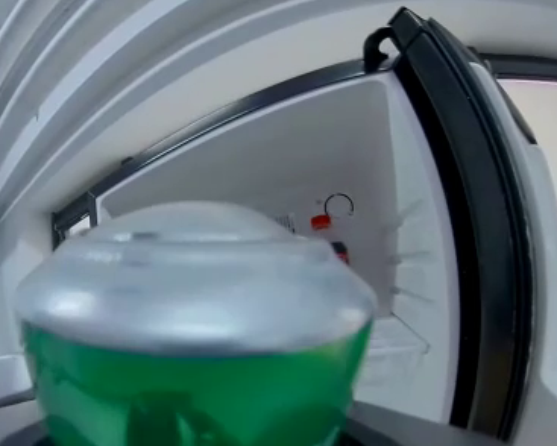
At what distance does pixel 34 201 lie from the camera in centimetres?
99.9

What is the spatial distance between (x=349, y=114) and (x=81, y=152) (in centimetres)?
121.3

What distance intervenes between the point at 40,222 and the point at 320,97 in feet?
6.48

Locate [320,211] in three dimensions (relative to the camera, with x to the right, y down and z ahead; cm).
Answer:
(7.0, -1.9, 40.0)

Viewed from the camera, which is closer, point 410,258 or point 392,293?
point 410,258

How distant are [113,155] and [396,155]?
126.0 centimetres

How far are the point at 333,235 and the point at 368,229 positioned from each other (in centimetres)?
5.5

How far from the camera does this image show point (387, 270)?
0.33m

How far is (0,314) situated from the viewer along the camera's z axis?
2.914 ft

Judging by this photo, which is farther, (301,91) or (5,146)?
(5,146)

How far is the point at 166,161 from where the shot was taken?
0.24 metres

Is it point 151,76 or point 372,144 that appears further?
point 151,76

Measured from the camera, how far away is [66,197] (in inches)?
45.33

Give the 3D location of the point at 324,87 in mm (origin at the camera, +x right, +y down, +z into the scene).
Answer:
(46, -122, 210)

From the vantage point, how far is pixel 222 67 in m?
0.77

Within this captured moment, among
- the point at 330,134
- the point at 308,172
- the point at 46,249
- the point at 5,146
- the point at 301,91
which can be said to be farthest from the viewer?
the point at 46,249

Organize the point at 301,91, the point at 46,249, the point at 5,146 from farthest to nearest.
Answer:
the point at 46,249 > the point at 5,146 > the point at 301,91

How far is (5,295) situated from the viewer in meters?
0.99

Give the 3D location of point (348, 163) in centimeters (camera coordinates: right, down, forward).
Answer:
(9.9, -8.5, 34.1)

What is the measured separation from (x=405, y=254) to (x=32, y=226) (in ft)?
6.67

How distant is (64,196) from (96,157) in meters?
0.54

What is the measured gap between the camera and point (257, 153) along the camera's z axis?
0.917 feet

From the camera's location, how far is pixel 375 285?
0.34 m
